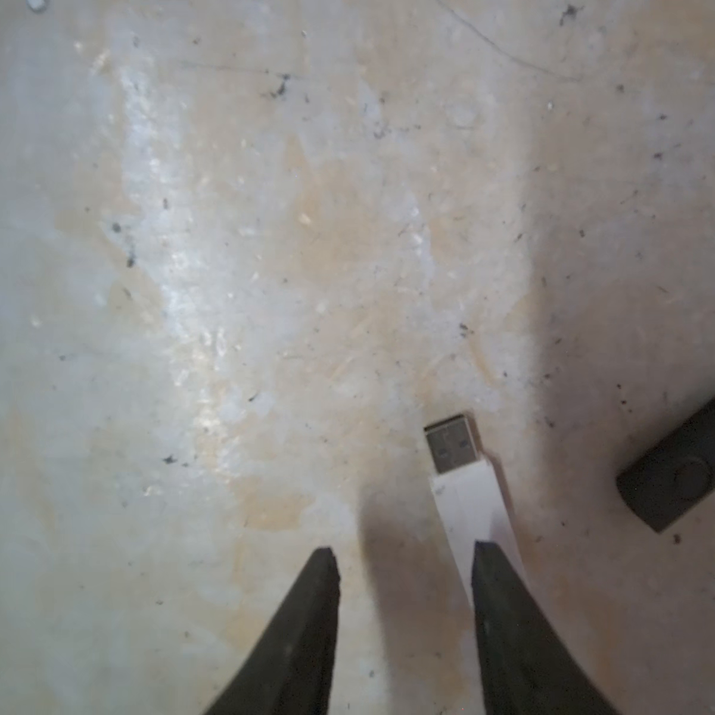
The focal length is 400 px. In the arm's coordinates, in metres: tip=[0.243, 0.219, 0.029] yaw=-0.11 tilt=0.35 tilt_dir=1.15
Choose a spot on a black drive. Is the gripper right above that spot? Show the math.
Black drive: pixel (710, 445)
Where the gripper would land: (395, 527)
Error right in the image ≈ 0.086 m
Error up in the image ≈ 0.025 m
Image right, in the arm's axes = (cos(yaw), sin(yaw)) = (cos(-0.11), sin(-0.11)) = (0.994, -0.110)
Image up, in the arm's axes = (-sin(yaw), cos(yaw)) = (0.110, 0.994)
Move = error right × image right + error up × image up = 0.086 × (0.994, -0.110) + 0.025 × (0.110, 0.994) = (0.088, 0.015) m
Target = tip + move = (0.243, 0.219) + (0.088, 0.015) = (0.331, 0.234) m
Distance to move = √(0.088² + 0.015²) = 0.089 m
Lined up (within 0.02 m)? 0.089 ≥ 0.02, so no
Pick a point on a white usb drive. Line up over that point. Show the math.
White usb drive: pixel (469, 501)
Where the gripper would land: (395, 527)
Error right in the image ≈ 0.020 m
Error up in the image ≈ 0.009 m
Image right, in the arm's axes = (cos(yaw), sin(yaw)) = (cos(-0.11), sin(-0.11)) = (0.994, -0.110)
Image up, in the arm's axes = (-sin(yaw), cos(yaw)) = (0.110, 0.994)
Move = error right × image right + error up × image up = 0.020 × (0.994, -0.110) + 0.009 × (0.110, 0.994) = (0.021, 0.007) m
Target = tip + move = (0.243, 0.219) + (0.021, 0.007) = (0.264, 0.226) m
Distance to move = √(0.021² + 0.007²) = 0.022 m
Already lined up (within 0.02 m)? 0.022 ≥ 0.02, so no
